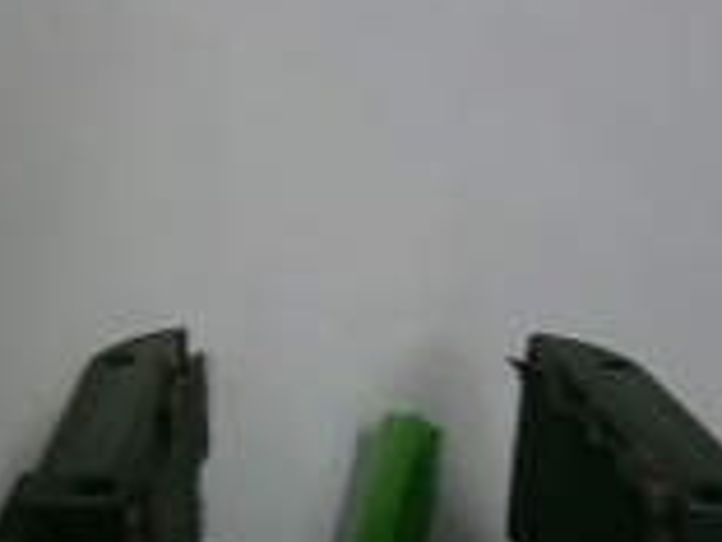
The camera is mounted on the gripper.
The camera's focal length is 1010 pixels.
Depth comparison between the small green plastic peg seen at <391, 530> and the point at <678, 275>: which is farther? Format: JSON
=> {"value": "point at <678, 275>"}
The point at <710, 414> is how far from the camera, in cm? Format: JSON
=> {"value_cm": 12.8}
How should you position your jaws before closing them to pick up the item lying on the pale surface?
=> Centered, one on each side
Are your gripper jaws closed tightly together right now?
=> No
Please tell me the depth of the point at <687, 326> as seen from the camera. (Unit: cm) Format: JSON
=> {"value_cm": 13.3}
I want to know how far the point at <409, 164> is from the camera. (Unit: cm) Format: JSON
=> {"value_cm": 13.3}
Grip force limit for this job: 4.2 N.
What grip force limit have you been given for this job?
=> The grip force limit is 4.2 N.
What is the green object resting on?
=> A plain, pale surface
